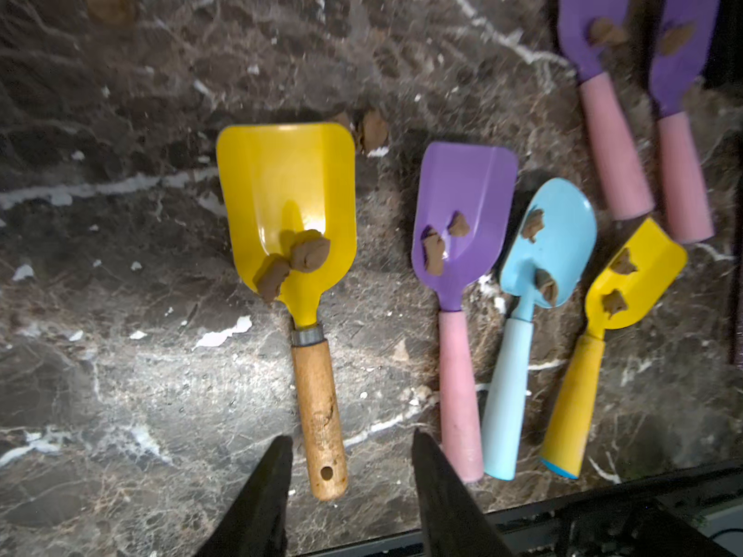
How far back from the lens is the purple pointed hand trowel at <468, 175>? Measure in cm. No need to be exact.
about 20 cm

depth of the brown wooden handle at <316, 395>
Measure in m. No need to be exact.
about 0.17 m

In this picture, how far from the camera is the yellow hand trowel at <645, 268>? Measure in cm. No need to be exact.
about 26 cm

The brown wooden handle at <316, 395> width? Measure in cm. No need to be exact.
about 2 cm

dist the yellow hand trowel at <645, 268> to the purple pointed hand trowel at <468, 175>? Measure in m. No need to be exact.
about 0.19 m

